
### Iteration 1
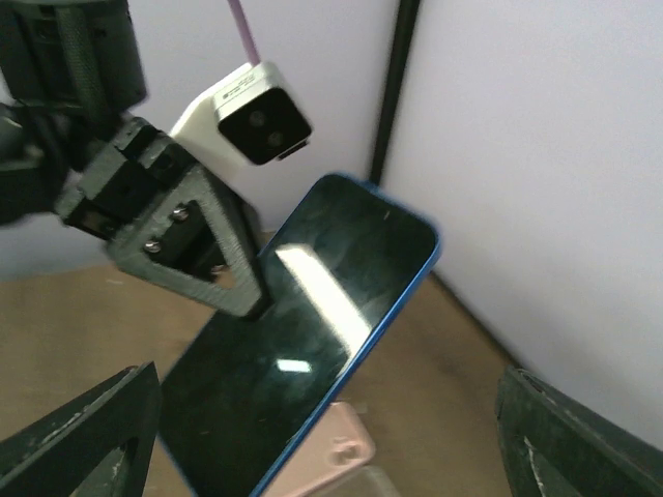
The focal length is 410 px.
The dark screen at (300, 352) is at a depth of 0.156 metres.

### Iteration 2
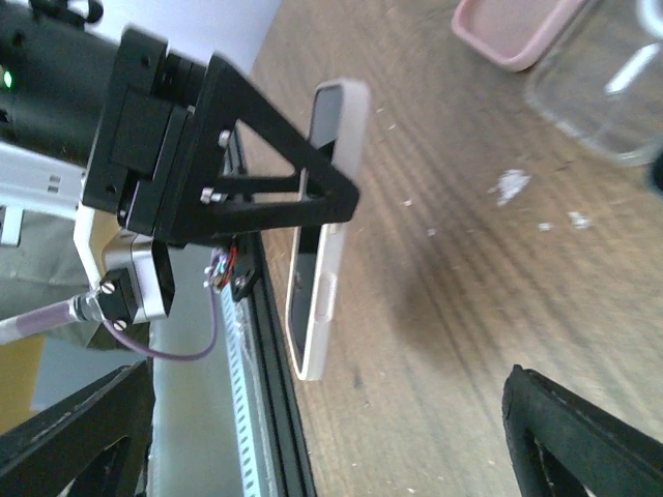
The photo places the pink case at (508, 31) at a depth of 0.236 metres.

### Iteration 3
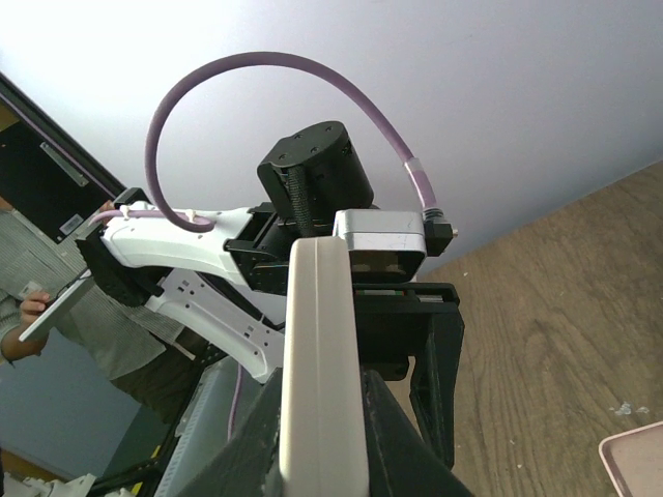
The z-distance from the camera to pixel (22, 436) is 2.553 metres.
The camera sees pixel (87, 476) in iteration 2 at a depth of 0.075 metres.
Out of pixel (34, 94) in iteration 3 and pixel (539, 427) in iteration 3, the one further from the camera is pixel (34, 94) in iteration 3.
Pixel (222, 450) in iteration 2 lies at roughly 0.472 metres from the camera.
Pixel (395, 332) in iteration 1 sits 0.605 metres from the camera.
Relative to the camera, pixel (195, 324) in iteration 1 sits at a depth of 0.580 metres.
